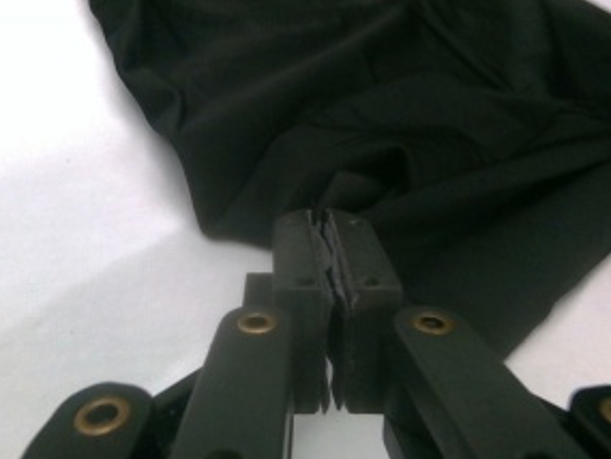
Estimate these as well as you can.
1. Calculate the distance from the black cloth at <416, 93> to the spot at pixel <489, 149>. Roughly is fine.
A string stretched from the black cloth at <416, 93> to the spot at pixel <489, 149> would measure 41 millimeters.
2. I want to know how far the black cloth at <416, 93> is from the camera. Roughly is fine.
The distance between the lens and the black cloth at <416, 93> is 215 millimeters.
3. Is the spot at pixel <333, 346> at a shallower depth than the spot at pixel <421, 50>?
yes
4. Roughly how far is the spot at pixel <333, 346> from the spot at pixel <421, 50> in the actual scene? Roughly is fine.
From the spot at pixel <333, 346> to the spot at pixel <421, 50> it is 211 millimeters.
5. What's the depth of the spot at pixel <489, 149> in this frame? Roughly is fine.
The spot at pixel <489, 149> is at a depth of 211 millimeters.
